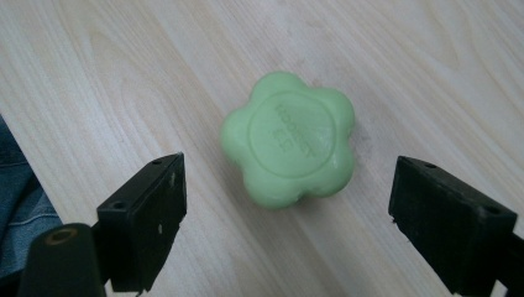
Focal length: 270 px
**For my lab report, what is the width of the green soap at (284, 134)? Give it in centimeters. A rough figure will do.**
6 cm

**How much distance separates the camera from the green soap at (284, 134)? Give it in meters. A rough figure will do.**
0.12 m

